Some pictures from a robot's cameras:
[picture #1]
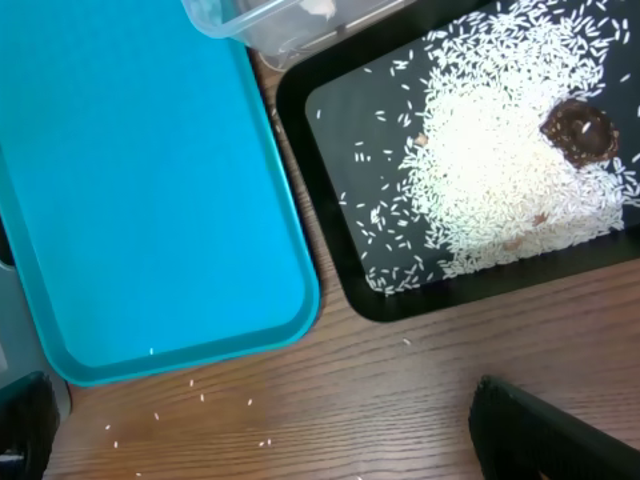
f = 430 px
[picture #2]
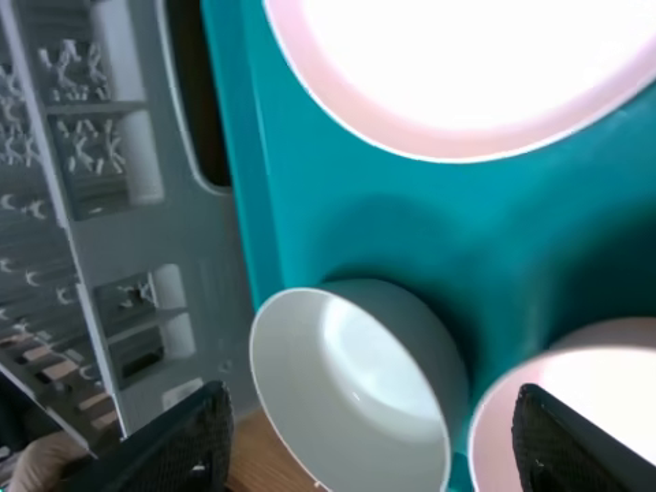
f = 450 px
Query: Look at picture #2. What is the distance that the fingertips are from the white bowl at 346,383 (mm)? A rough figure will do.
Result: Roughly 176 millimetres
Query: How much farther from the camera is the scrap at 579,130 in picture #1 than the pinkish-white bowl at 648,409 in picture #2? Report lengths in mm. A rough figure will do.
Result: 84 millimetres
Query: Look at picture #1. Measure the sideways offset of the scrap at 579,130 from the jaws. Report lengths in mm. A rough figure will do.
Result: Right by 185 millimetres
